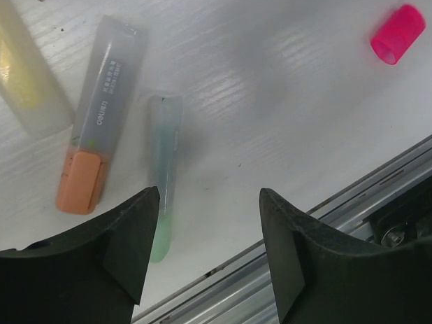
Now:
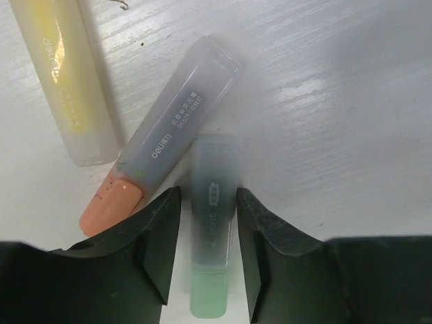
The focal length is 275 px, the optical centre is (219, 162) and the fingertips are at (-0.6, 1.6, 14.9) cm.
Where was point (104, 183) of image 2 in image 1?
[66, 161]
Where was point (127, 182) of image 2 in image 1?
[84, 153]
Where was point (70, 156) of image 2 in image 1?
[26, 130]
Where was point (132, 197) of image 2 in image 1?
[93, 165]
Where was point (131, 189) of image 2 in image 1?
[89, 158]
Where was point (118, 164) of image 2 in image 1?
[72, 139]
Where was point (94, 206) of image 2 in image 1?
[63, 185]
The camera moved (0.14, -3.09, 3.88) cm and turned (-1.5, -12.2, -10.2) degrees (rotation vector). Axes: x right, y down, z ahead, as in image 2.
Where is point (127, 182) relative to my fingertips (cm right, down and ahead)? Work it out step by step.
Match in image 1: (84, 153)
Lens distortion: small
With the camera's turn undone = (84, 153) rotated by (1.5, 12.2, 10.2) degrees = (154, 130)
Disparity in y = 130 - 182 = -52 px
Pixels from centre = 130 - 162 = -32 px
Depth = (focal length * move down - pixels from centre * move ahead) / disparity = (275 * (-3.09) - (-32) * 3.88) / (-52) = (-849.75 - (-124.16)) / (-52) = -725.59 / (-52) = 14.0 cm
Right of the camera = (x - centre x) * depth / focal length = (127 - 219) * 14.0 / 275 = -4.7 cm
Down from the camera = (y - centre y) * depth / focal length = (182 - 162) * 14.0 / 275 = 1.0 cm
Offset = (right, down, depth) - fingertips = (-4.7, 1.0, 14.0) - (-0.6, 1.6, 14.9) = (-4.1, -0.6, -0.9) cm
Would closing now pinch that exact spot? maybe
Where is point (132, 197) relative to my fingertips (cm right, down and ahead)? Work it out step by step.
Match in image 1: (93, 165)
Lens distortion: small
With the camera's turn undone = (93, 165) rotated by (1.5, 12.2, 10.2) degrees = (160, 142)
Disparity in y = 142 - 197 = -55 px
Pixels from centre = 142 - 162 = -20 px
Depth = (focal length * move down - pixels from centre * move ahead) / disparity = (275 * (-3.09) - (-20) * 3.88) / (-55) = (-849.75 - (-77.6)) / (-55) = -772.15 / (-55) = 14.0 cm
Right of the camera = (x - centre x) * depth / focal length = (132 - 219) * 14.0 / 275 = -4.4 cm
Down from the camera = (y - centre y) * depth / focal length = (197 - 162) * 14.0 / 275 = 1.8 cm
Offset = (right, down, depth) - fingertips = (-4.4, 1.8, 14.0) - (-0.6, 1.6, 14.9) = (-3.8, 0.2, -0.9) cm
Would closing now pinch that exact spot? maybe
